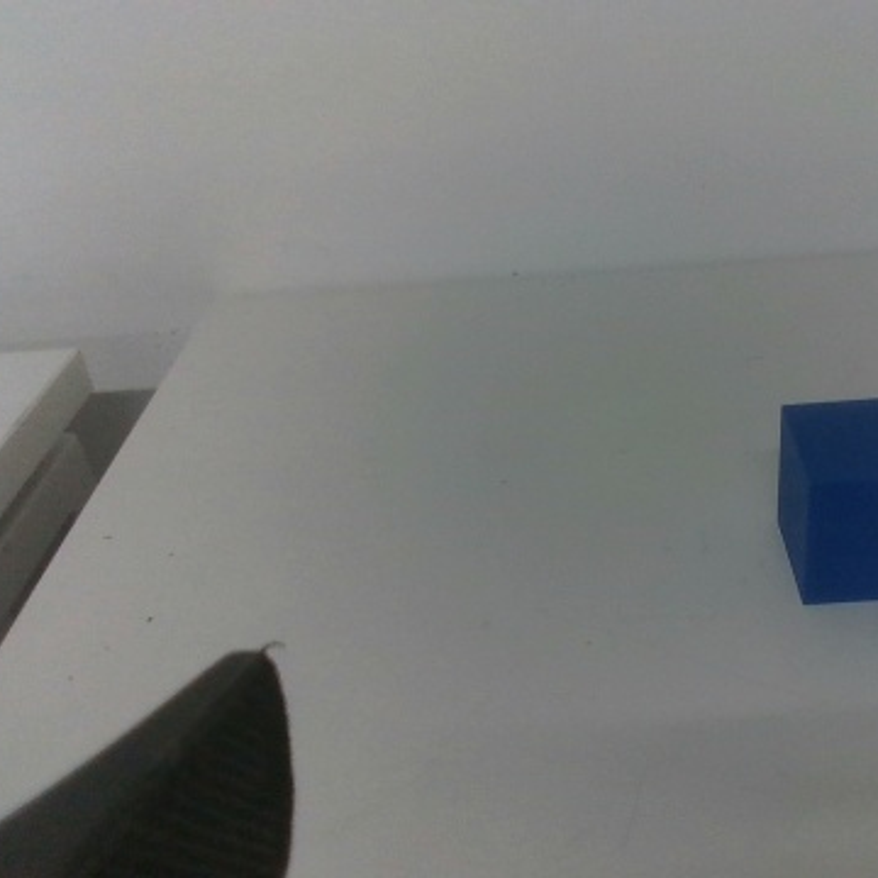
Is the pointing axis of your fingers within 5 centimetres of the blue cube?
No.
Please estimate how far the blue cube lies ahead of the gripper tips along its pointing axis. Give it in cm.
22.2 centimetres.
